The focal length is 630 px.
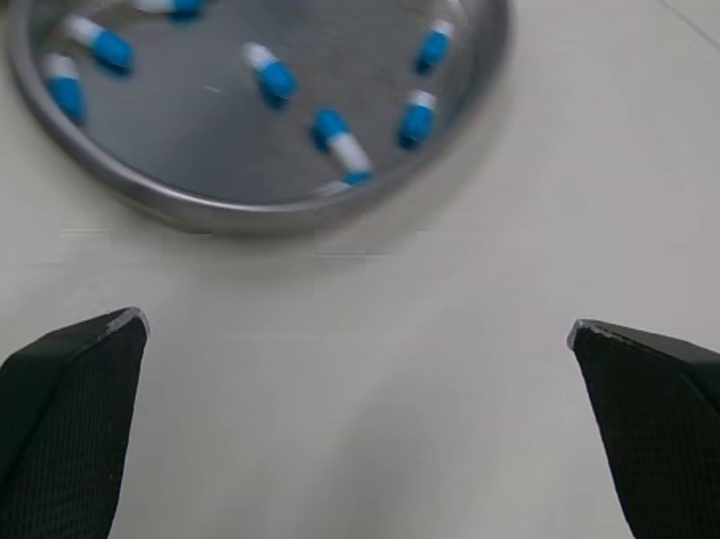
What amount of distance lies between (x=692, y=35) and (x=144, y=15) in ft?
0.86

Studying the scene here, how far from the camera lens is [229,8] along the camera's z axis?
0.21 metres

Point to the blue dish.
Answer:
[267, 201]

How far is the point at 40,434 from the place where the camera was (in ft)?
0.20

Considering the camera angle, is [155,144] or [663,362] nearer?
[663,362]

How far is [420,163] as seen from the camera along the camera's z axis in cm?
19.3

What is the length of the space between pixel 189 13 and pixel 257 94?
0.04 metres

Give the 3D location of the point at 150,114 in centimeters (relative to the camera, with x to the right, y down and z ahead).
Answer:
(-6.3, -4.7, 18.5)

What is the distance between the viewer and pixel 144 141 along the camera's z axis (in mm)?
180

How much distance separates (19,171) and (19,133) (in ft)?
0.04

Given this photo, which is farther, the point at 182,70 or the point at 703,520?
the point at 182,70

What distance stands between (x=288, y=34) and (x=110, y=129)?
0.08m

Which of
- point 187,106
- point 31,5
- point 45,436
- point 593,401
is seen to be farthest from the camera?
point 187,106

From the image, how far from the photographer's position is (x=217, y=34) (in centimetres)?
20.8

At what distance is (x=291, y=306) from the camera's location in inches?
6.89

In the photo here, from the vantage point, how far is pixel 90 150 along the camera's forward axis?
0.15m

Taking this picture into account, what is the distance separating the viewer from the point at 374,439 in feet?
0.55

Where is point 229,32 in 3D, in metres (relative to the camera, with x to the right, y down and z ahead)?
(-0.044, -0.080, 0.210)
